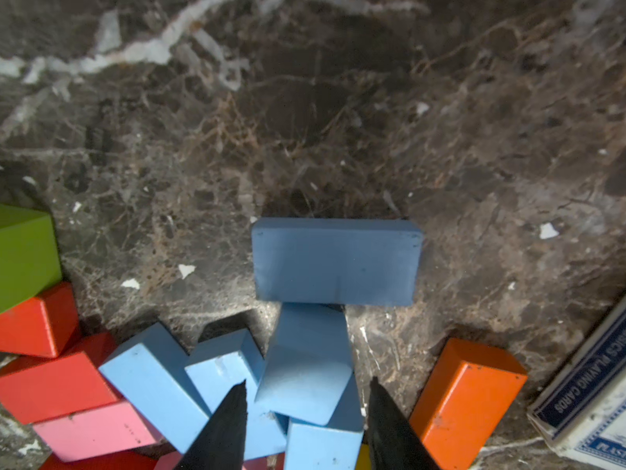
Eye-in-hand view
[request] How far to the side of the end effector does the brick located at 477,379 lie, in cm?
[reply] Right 7.1 cm.
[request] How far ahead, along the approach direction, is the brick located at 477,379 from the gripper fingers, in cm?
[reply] Around 1.3 cm.
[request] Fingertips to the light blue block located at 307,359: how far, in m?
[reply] Around 0.012 m.
